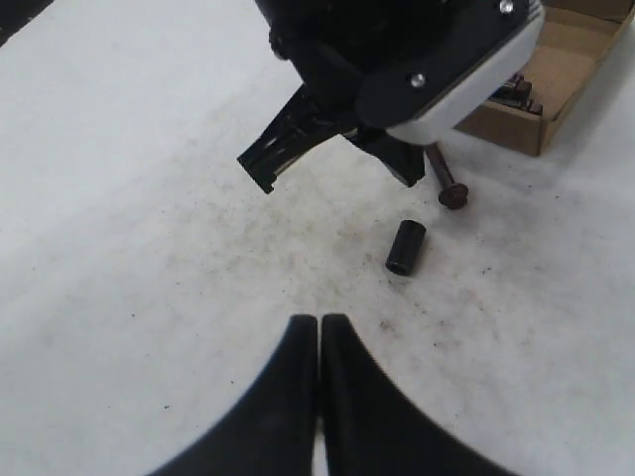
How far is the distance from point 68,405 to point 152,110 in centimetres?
28.0

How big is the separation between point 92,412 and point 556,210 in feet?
1.112

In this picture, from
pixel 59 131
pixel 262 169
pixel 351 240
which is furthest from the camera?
pixel 59 131

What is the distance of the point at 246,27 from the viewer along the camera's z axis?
1.706 feet

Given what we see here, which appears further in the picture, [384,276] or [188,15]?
[188,15]

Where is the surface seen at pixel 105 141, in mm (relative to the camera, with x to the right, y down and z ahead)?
(-211, -74, 487)

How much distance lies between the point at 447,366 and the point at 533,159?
0.158 metres

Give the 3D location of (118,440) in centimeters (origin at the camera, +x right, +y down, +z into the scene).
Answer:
(-13.0, 14.7, 32.0)

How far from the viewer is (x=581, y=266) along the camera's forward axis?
0.969 ft

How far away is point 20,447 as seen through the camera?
0.337 metres

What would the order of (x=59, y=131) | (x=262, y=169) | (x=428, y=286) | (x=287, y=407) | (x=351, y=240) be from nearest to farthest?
(x=287, y=407) → (x=262, y=169) → (x=428, y=286) → (x=351, y=240) → (x=59, y=131)

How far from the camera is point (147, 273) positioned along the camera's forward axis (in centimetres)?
38.5

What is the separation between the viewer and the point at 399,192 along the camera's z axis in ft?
1.175

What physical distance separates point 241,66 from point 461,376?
13.95 inches

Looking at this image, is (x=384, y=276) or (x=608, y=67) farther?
(x=608, y=67)

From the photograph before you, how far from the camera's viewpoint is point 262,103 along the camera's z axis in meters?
0.450

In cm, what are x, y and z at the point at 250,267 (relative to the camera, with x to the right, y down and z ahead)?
(-5.0, 3.9, 36.1)

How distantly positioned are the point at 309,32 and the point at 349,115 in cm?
4.7

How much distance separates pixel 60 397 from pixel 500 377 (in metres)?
0.299

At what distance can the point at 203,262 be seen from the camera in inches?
14.78

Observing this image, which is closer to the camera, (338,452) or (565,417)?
(338,452)

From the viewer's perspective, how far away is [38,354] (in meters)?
0.374

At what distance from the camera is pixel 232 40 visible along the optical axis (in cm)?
51.6
